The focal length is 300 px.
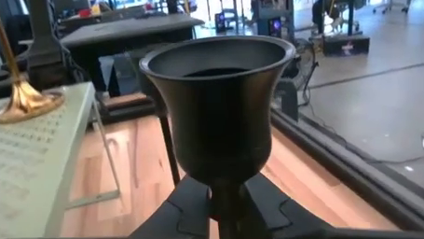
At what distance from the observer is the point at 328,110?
2642 millimetres

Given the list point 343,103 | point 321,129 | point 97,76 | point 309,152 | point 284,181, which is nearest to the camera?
point 284,181

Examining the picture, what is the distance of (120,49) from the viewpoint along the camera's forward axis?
2.918ft

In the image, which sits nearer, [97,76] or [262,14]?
[97,76]

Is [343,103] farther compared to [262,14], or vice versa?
[262,14]

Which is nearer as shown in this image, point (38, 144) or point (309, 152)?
point (38, 144)

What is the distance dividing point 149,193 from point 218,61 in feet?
1.099

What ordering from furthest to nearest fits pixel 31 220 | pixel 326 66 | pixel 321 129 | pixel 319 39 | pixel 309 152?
pixel 319 39 > pixel 326 66 > pixel 321 129 > pixel 309 152 > pixel 31 220

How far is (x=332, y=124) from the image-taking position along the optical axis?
241.2 centimetres

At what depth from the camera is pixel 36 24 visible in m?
0.541

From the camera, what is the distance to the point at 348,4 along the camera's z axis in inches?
169.23

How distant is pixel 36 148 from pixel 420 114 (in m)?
2.786

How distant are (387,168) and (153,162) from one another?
178.3 cm

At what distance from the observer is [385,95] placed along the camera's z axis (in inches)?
109.49

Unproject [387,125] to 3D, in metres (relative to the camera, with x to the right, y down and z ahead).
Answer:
(1.282, 0.046, 2.298)

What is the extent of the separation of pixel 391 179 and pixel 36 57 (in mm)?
1847

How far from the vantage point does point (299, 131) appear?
0.478m

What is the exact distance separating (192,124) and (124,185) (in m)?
0.375

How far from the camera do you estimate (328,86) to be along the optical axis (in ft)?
10.363

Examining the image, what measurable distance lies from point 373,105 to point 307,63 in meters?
0.649

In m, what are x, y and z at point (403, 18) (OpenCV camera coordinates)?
(3.112, -1.630, 5.149)

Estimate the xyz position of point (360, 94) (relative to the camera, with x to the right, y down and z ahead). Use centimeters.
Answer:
(135.8, -22.5, 286.7)

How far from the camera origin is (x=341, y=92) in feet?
9.821
